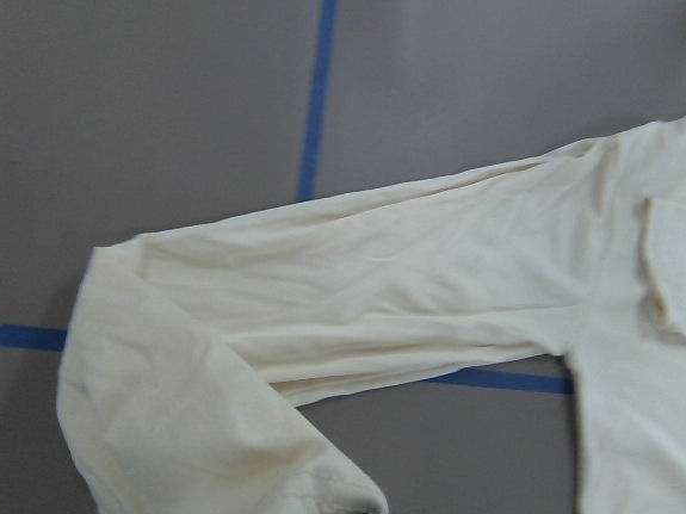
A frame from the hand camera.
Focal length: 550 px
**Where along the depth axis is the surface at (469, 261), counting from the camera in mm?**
324 millimeters

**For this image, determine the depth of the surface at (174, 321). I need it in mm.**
232 millimeters

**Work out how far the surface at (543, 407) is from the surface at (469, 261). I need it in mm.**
98 millimeters

